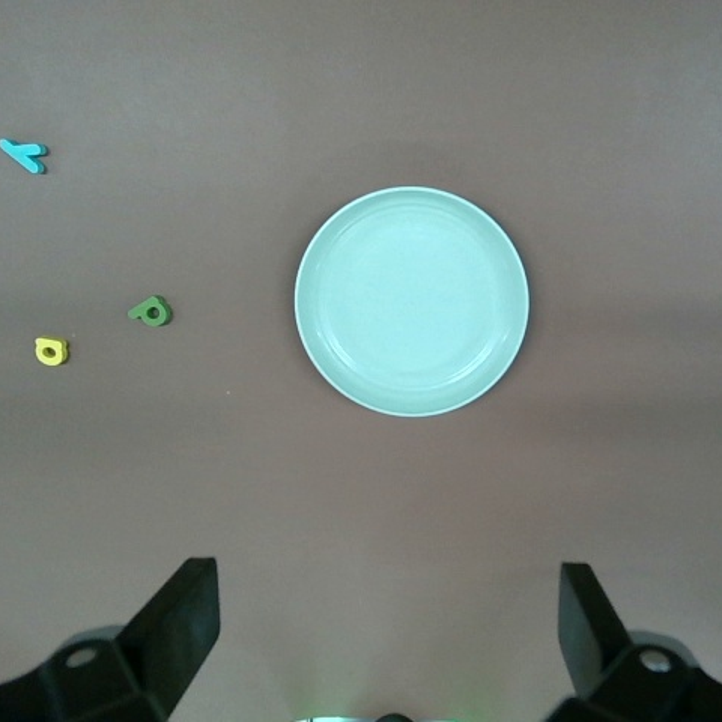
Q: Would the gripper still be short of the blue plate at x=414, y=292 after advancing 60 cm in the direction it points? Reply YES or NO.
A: NO
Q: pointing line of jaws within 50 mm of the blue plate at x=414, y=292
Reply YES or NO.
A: NO
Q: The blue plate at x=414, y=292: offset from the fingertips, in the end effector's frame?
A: 0.2 cm left, 8.1 cm up, 35.8 cm forward
